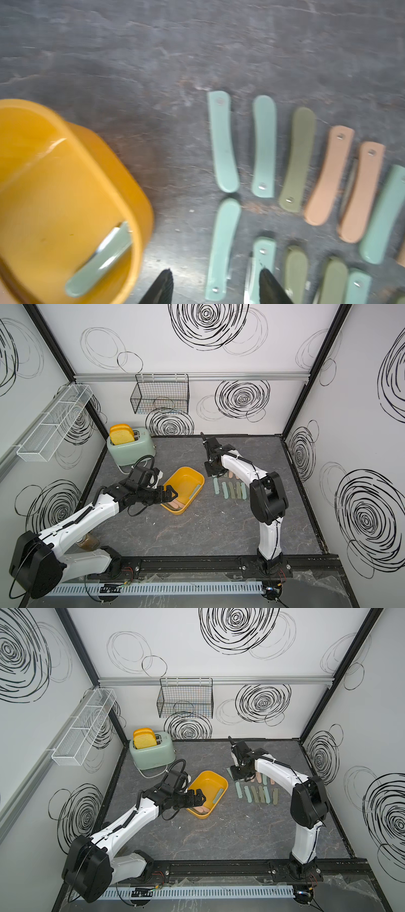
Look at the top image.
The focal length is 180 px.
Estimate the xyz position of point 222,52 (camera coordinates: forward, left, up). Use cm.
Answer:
(20.1, -2.3, 10.2)

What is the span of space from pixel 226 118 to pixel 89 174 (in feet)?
0.513

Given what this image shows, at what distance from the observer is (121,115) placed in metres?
0.208

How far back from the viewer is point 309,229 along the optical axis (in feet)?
0.620

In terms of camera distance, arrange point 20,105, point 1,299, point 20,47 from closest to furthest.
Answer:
point 20,105 < point 1,299 < point 20,47

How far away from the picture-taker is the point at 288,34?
197 mm

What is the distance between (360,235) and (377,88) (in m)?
0.148

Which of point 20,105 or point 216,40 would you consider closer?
point 20,105

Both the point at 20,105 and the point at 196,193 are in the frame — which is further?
the point at 196,193

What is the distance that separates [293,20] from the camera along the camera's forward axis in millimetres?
198

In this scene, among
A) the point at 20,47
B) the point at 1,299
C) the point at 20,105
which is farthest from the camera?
the point at 20,47

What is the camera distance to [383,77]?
0.187m

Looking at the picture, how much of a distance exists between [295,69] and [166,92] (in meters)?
0.144

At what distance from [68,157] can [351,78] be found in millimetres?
319

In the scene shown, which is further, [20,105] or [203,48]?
[203,48]

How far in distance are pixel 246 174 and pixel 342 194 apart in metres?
0.106

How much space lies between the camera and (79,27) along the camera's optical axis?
8.45 inches

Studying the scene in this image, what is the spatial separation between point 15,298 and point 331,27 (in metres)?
0.425

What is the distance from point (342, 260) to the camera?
180mm

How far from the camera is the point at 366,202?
0.579 feet

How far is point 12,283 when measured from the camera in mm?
201

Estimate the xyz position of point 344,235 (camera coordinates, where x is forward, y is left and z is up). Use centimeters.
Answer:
(17.7, -14.8, -8.0)

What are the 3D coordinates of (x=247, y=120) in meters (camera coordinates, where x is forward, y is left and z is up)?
(0.196, -0.050, 0.033)
